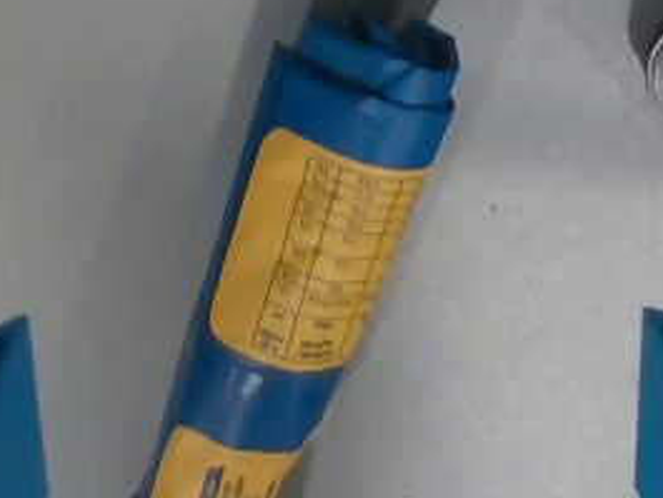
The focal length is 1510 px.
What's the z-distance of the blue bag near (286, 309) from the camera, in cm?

Around 31.3 centimetres

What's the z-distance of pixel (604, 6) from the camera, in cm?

Around 32.2 centimetres

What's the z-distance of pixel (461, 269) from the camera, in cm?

Around 34.6 centimetres

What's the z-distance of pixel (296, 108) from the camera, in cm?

Around 30.3 centimetres

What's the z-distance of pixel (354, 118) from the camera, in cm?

Around 29.8 centimetres

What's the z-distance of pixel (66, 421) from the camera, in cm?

Around 36.1 centimetres

